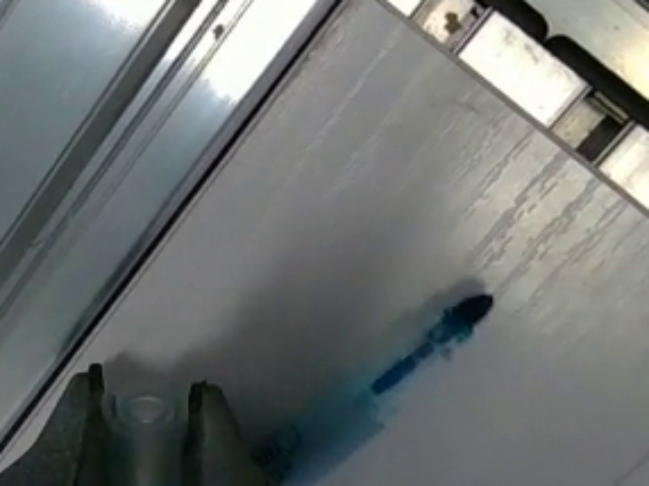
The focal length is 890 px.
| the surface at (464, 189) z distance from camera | 5.5 inches. |
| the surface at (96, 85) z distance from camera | 5.4 inches. |
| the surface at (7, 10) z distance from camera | 5.4 inches. |
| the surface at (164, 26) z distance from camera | 5.4 inches. |
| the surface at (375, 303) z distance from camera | 5.7 inches. |
